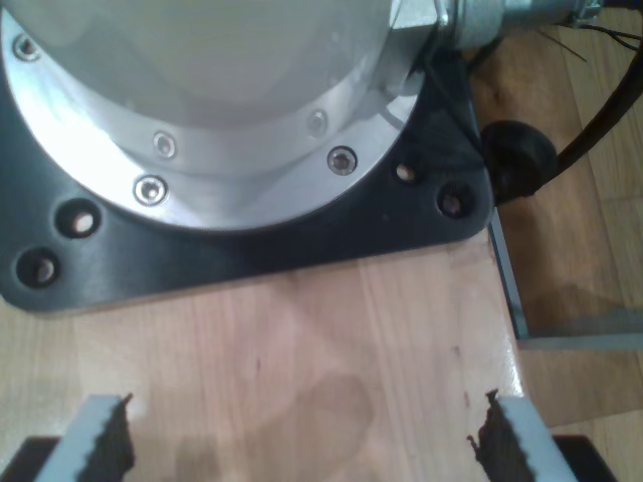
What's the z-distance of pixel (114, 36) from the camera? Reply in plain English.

Around 8.0 cm.

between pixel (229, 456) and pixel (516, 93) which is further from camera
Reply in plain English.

Pixel (516, 93).

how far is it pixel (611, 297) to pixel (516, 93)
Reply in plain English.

It comes to 36.9 cm.

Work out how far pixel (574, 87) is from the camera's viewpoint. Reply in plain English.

The depth is 104.5 cm.

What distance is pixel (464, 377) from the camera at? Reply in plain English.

Around 18.4 cm.

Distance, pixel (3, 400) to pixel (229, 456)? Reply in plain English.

About 6.5 cm, straight-line.

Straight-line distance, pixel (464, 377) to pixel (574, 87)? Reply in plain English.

About 99.1 cm apart.

